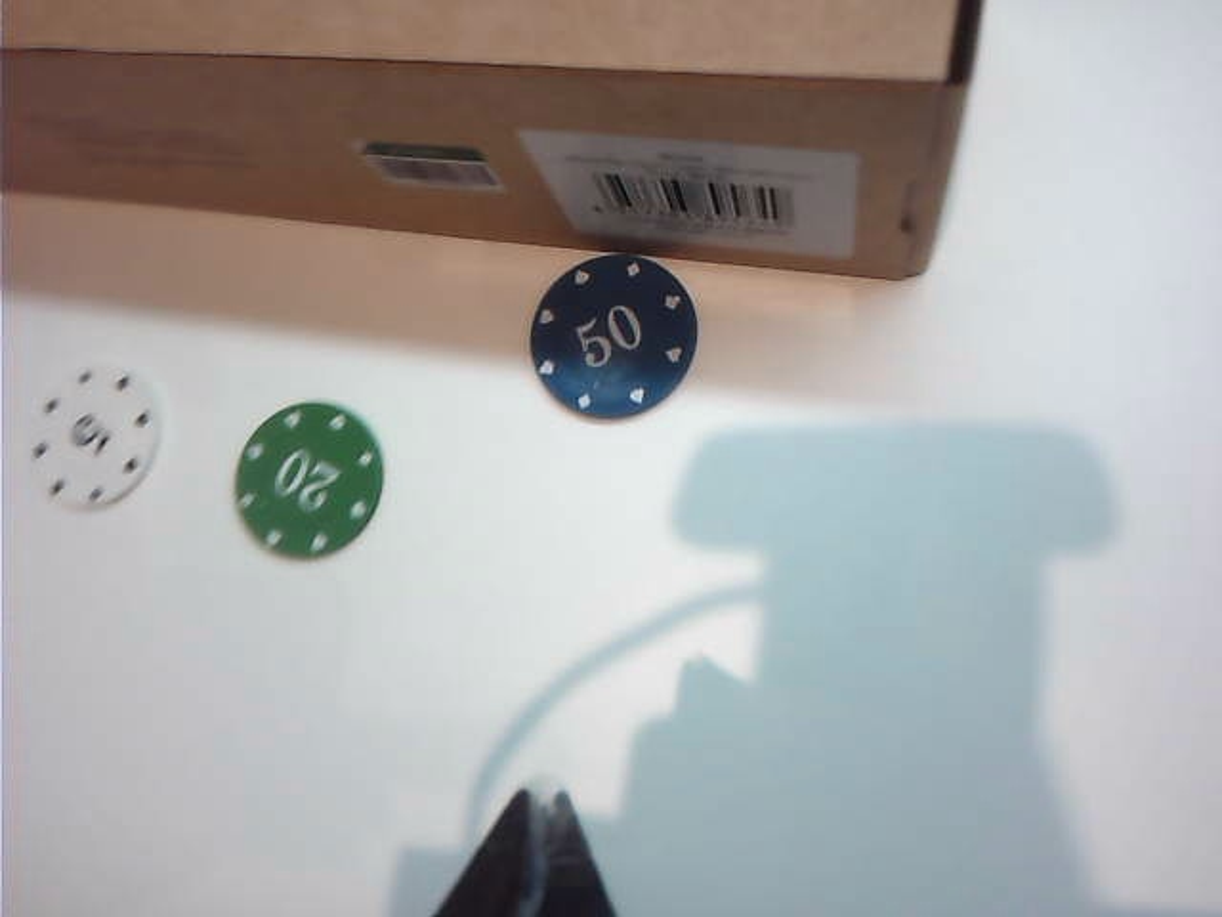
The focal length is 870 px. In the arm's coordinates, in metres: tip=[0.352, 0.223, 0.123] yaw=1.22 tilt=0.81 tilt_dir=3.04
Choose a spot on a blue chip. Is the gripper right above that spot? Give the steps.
Blue chip: at (613, 333)
Where the gripper would land: (691, 730)
Offset right in the image ≈ -0.016 m
Offset up in the image ≈ 0.086 m
Image right, in the arm's axes = (cos(yaw), sin(yaw)) = (cos(1.22), sin(1.22)) = (0.344, 0.939)
Image up, in the arm's axes = (-sin(yaw), cos(yaw)) = (-0.939, 0.344)
Move = offset right × image right + offset up × image up = -0.016 × (0.344, 0.939) + 0.086 × (-0.939, 0.344) = (-0.086, 0.015) m
Goal = tip + move = (0.352, 0.223) + (-0.086, 0.015) = (0.266, 0.238) m
Length of the move = √((-0.086)² + 0.015²) = 0.087 m
Lined up (within 0.02 m)? 0.087 ≥ 0.02, so no
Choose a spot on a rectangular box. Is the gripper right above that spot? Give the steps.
Rectangular box: at (766, 132)
Where the gripper would land: (691, 730)
Offset right in the image ≈ 0.023 m
Offset up in the image ≈ 0.097 m
Image right, in the arm's axes = (cos(yaw), sin(yaw)) = (cos(1.22), sin(1.22)) = (0.344, 0.939)
Image up, in the arm's axes = (-sin(yaw), cos(yaw)) = (-0.939, 0.344)
Move = offset right × image right + offset up × image up = 0.023 × (0.344, 0.939) + 0.097 × (-0.939, 0.344) = (-0.083, 0.055) m
Goal = tip + move = (0.352, 0.223) + (-0.083, 0.055) = (0.269, 0.278) m
Length of the move = √((-0.083)² + 0.055²) = 0.100 m
Lined up (within 0.02 m)? 0.100 ≥ 0.02, so no
